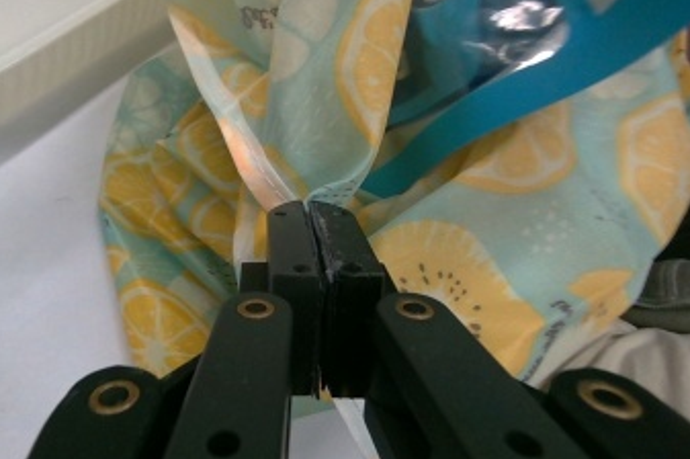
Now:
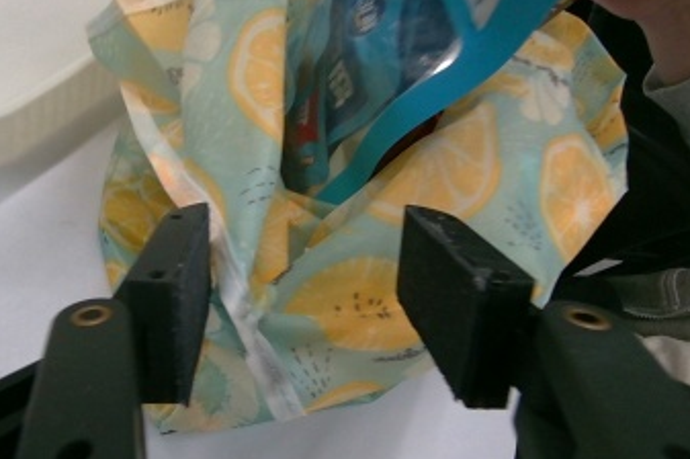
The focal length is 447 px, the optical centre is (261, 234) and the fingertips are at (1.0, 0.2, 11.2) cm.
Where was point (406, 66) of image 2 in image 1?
[487, 51]
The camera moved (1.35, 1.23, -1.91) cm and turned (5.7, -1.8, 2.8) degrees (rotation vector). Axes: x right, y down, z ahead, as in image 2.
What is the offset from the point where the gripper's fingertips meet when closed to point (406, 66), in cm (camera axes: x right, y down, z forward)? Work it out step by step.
Match in image 1: (487, 51)
Lens distortion: small
Corrected for the turn = (487, 51) rotated by (-5.7, 1.8, -2.8) degrees = (488, 88)
Parallax in x = 488 − 406 = 82 px
Pixels from centre = 488 − 261 = 227 px
Depth = (focal length × move right − pixels from centre × move ahead) / parallax = (447 × 1.35 − 227 × (-1.91)) / 82 = (603.45 − (-433.57)) / 82 = 1037.02 / 82 = 12.6 cm
Right of the camera = (x − centre x) × depth / focal length = (406 − 261) × 12.6 / 447 = 4.1 cm
Down from the camera = (y − centre y) × depth / focal length = (66 − 234) × 12.6 / 447 = -4.7 cm
Offset = (right, down, depth) − fingertips = (4.1, -4.7, 12.6) − (1.0, 0.2, 11.2) = (3.1, -4.9, 1.4) cm
Between the fingers? no
